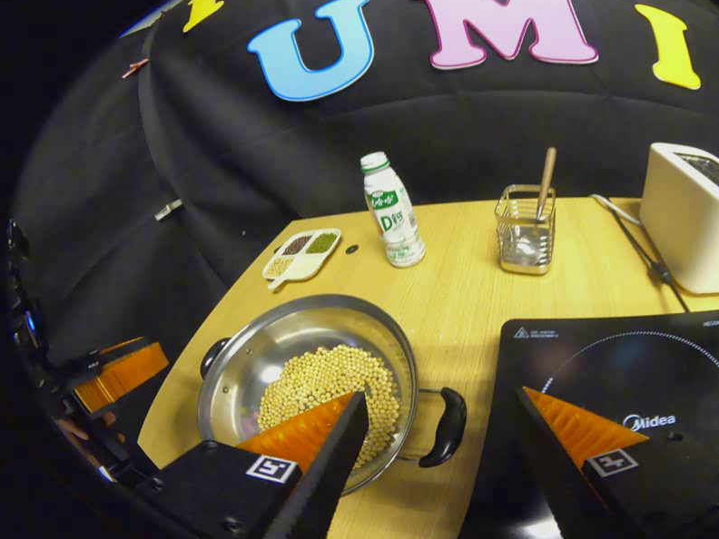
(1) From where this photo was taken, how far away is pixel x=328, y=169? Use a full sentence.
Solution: The camera's distance to pixel x=328, y=169 comes out to 729 millimetres.
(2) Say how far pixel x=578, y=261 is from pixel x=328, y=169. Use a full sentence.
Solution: The Euclidean distance from pixel x=578, y=261 to pixel x=328, y=169 measures 634 millimetres.
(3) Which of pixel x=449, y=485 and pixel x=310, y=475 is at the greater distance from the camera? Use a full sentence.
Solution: Looking at pixel x=449, y=485 and pixel x=310, y=475, the one further back is pixel x=449, y=485.
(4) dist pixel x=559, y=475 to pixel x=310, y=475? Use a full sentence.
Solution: Measured point to point, pixel x=559, y=475 and pixel x=310, y=475 are 83 millimetres apart.
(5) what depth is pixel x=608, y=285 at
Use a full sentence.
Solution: Seen from the camera, pixel x=608, y=285 lies at a depth of 283 millimetres.
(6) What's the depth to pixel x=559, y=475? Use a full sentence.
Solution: Measured from the camera, pixel x=559, y=475 is 56 millimetres away.
